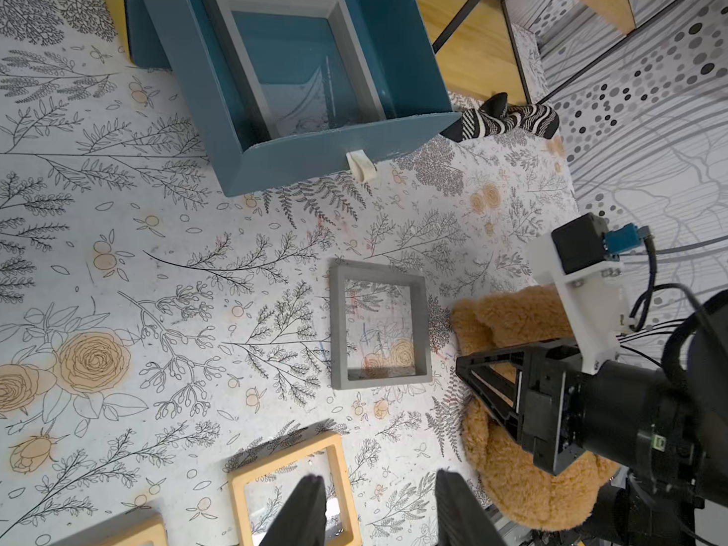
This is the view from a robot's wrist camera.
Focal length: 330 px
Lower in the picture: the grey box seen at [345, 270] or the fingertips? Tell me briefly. In the picture, the fingertips appear lower than the grey box seen at [345, 270].
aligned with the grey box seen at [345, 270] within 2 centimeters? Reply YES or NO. NO
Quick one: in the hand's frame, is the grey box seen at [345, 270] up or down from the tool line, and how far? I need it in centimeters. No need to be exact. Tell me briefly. It's 4 centimeters down in the gripper's frame.
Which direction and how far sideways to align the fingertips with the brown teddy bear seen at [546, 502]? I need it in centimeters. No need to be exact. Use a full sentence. The lateral shift required before the jaws line up with the brown teddy bear seen at [546, 502] is 17 centimeters right.
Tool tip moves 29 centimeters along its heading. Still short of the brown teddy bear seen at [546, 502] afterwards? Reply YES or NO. NO
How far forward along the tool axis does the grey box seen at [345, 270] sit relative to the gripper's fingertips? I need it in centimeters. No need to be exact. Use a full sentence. The remaining forward travel before the fingers are even with the grey box seen at [345, 270] is 25 centimeters.
